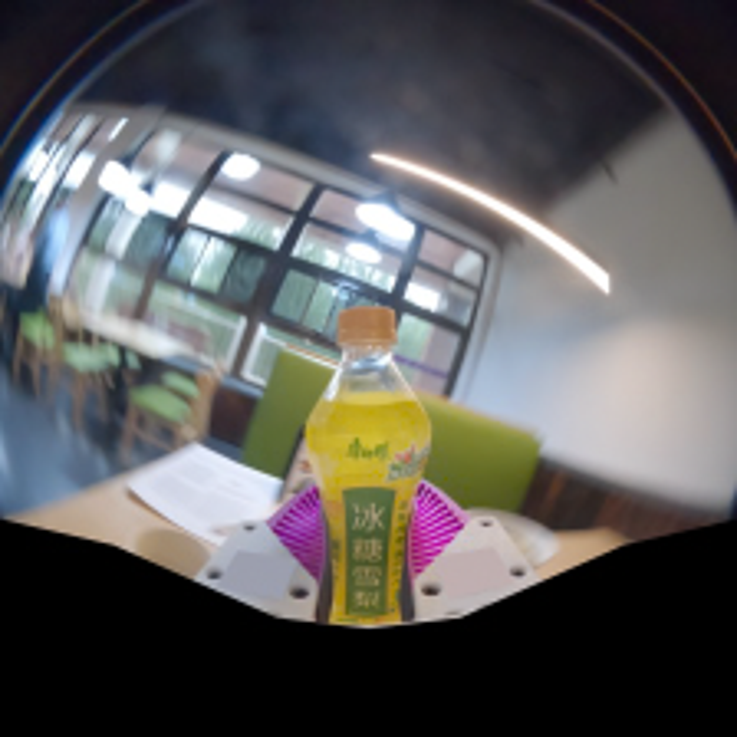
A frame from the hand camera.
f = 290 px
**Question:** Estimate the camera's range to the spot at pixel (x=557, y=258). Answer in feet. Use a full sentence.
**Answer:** The spot at pixel (x=557, y=258) has a depth from the camera of 5.8 feet.

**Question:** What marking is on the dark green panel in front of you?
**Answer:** white Chinese characters

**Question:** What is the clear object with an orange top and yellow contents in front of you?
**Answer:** a drink bottle

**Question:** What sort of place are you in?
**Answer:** an indoor seating area, like a café

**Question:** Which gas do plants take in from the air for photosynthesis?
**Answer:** carbon dioxide

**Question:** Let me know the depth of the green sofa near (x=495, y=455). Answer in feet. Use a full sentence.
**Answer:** The green sofa near (x=495, y=455) is at a depth of 3.9 feet.

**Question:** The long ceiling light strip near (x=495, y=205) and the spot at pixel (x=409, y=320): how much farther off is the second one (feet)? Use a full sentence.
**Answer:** The camera's distance to the spot at pixel (x=409, y=320) is greater than its distance to the long ceiling light strip near (x=495, y=205) by 6.7 feet.

